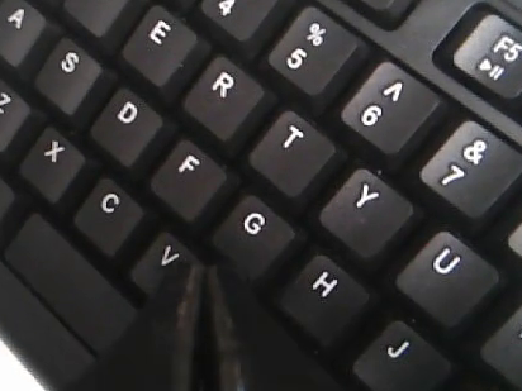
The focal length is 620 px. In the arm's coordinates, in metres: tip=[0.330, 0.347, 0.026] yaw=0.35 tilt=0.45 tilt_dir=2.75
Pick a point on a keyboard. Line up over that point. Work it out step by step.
Keyboard: at (222, 84)
Spot straight below the gripper: (227, 317)
Offset right in the picture ~ -0.003 m
Offset up in the picture ~ 0.050 m
Picture right, in the arm's axes = (cos(yaw), sin(yaw)) = (cos(0.35), sin(0.35)) = (0.939, 0.343)
Picture up, in the arm's axes = (-sin(yaw), cos(yaw)) = (-0.343, 0.939)
Move = offset right * picture right + offset up * picture up = -0.003 * (0.939, 0.343) + 0.050 * (-0.343, 0.939) = (-0.020, 0.046) m
Target = tip + move = (0.330, 0.347) + (-0.020, 0.046) = (0.310, 0.393) m
Length of the move = sqrt((-0.020)**2 + 0.046**2) = 0.050 m
Lined up before moving (within 0.02 m)? 0.050 >= 0.02, so no
